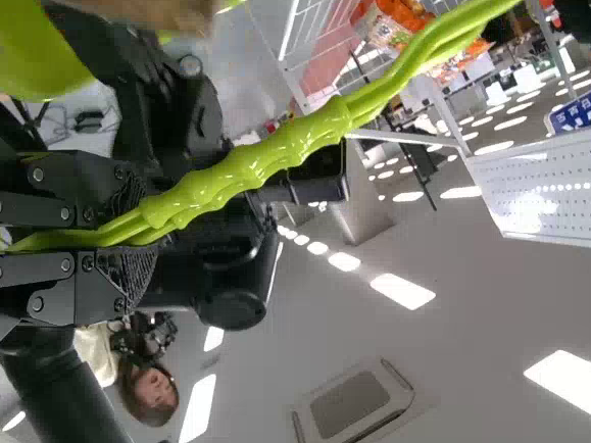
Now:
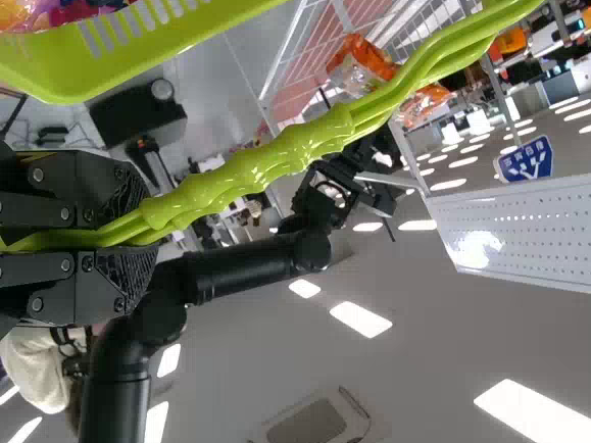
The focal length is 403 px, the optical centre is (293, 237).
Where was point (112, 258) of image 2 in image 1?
on the gripper
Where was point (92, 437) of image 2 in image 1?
moved
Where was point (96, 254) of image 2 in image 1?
on the gripper
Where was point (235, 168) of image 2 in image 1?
moved
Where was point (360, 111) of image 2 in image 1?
moved
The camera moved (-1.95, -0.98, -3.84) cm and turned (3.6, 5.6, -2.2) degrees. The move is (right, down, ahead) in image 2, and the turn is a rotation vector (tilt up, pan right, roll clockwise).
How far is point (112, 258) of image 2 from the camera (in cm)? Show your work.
Match in image 1: it moves with the camera, so can't triangulate
Depth: about 16.1 cm
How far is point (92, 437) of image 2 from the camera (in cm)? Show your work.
Match in image 1: it moved, so can't triangulate
Depth: about 45.4 cm
